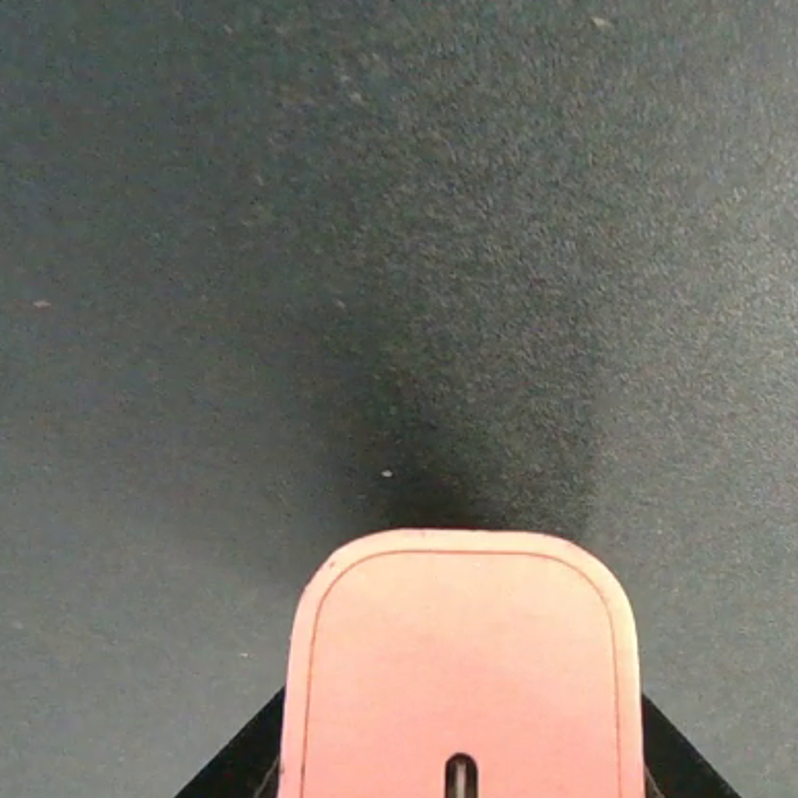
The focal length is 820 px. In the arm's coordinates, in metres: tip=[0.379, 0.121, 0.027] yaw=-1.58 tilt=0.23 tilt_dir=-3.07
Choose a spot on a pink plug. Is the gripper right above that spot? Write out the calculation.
Pink plug: at (460, 638)
Going straight down, the gripper lands at: (461, 581)
Error right in the picture: about 0.000 m
Error up in the picture: about 0.026 m (as if seen from straight overhead; perspective puts the point's pixel below the landing spot)
Picture right, in the arm's axes = (cos(yaw), sin(yaw)) = (cos(-1.58), sin(-1.58)) = (-0.009, -1.000)
Picture up, in the arm's axes = (-sin(yaw), cos(yaw)) = (1.000, -0.009)
Move = error right * picture right + error up * picture up = 0.000 * (-0.009, -1.000) + 0.026 * (1.000, -0.009) = (0.026, 0.000) m
Goal = tip + move = (0.379, 0.121) + (0.026, 0.000) = (0.405, 0.121) m
Distance to move = sqrt(0.026^2 + 0.000^2) = 0.026 m
Lined up (within 0.02 m)? 0.026 >= 0.02, so no
